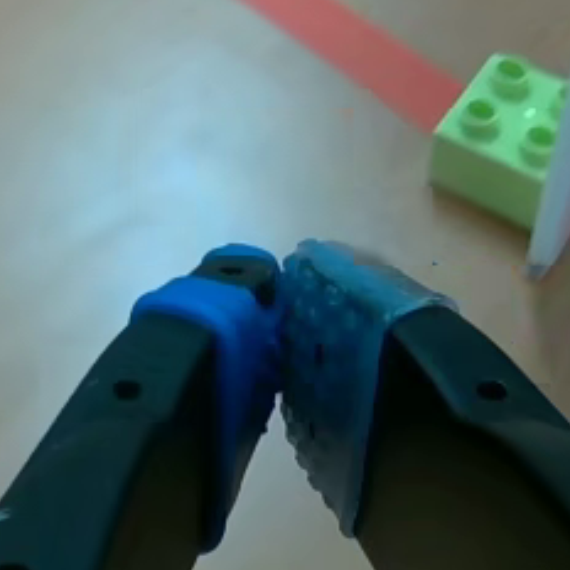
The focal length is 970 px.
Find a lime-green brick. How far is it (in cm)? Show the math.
Pixel: (495, 141)
Edges: (476, 203), (518, 56)
Size in the image = √((518 − 476)² + (203 − 56)²) = 153 px
Physical size ≈ 3.8 cm
Depth = focal length × physical size / size in the image = 970 × 3.8 / 153 = 24.1 cm
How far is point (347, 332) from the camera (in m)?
0.104
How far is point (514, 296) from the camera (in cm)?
22.4
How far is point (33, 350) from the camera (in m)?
0.221
